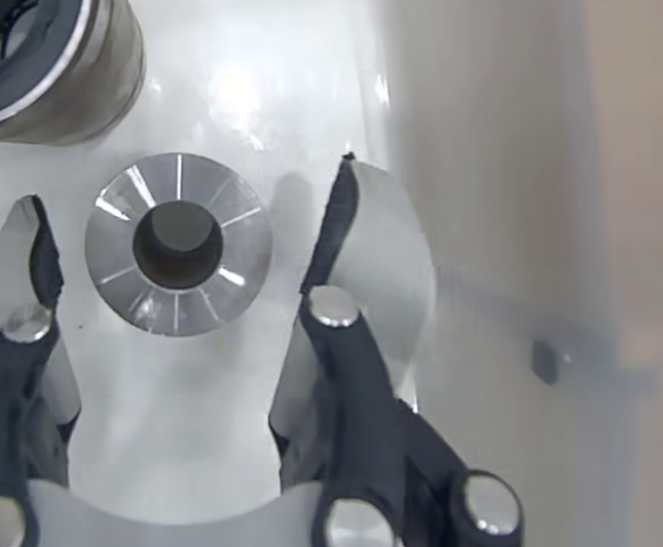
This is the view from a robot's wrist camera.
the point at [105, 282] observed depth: 0.10 meters
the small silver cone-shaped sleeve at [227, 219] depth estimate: 0.10 meters
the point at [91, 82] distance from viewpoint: 0.08 meters
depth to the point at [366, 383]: 0.08 meters
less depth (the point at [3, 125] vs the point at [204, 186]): The point at [3, 125]
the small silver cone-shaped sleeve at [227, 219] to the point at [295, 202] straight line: 0.06 meters
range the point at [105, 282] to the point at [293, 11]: 0.10 meters
